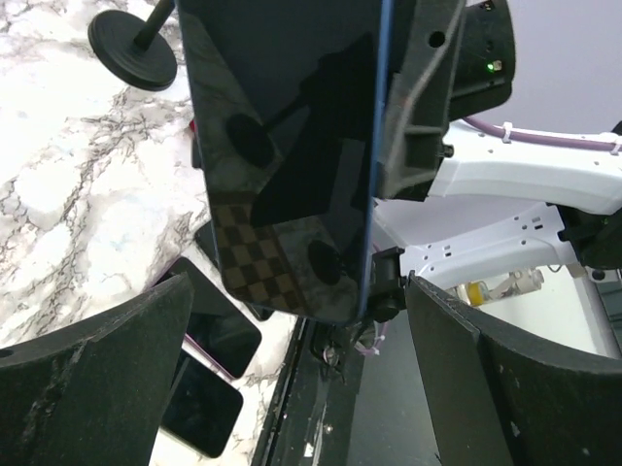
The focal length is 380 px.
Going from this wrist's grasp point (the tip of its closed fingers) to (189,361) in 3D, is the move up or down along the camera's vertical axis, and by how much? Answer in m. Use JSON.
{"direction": "down", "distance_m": 0.111}

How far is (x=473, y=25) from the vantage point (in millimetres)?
240

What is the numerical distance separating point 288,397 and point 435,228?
0.527 m

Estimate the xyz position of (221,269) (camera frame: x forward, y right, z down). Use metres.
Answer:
(0.169, -0.041, 0.014)

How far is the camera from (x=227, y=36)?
12.0 cm

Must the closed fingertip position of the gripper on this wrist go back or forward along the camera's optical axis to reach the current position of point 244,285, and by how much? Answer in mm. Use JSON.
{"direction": "forward", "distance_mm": 21}

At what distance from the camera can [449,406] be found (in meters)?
0.104

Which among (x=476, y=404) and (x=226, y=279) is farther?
(x=226, y=279)

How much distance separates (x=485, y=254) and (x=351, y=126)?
1.221 ft

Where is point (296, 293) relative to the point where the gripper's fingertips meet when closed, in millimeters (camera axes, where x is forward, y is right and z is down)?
(17, -1, 6)

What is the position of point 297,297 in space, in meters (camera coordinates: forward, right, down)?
(0.167, -0.007, 0.026)

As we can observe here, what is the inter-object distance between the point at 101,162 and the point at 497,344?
0.444 metres

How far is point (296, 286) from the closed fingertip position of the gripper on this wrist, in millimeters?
15

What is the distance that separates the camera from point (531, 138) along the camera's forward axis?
33.1 cm

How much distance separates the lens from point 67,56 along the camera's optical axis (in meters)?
0.433

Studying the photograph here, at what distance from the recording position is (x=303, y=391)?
502mm

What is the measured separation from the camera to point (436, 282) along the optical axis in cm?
48.2

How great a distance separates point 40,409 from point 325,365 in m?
0.509

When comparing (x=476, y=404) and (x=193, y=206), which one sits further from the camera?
(x=193, y=206)

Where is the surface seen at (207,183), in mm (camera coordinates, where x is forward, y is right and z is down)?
(150, -42, -22)

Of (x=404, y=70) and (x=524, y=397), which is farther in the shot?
(x=404, y=70)

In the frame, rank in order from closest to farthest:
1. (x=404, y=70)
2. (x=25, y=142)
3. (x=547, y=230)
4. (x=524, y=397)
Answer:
(x=524, y=397), (x=404, y=70), (x=25, y=142), (x=547, y=230)

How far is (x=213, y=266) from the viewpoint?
47.4 cm

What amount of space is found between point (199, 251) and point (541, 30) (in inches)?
22.80

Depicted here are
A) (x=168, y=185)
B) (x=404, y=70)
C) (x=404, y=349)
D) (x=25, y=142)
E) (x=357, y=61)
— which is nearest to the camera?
(x=357, y=61)

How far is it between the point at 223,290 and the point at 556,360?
0.434m

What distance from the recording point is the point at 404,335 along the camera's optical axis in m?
0.736
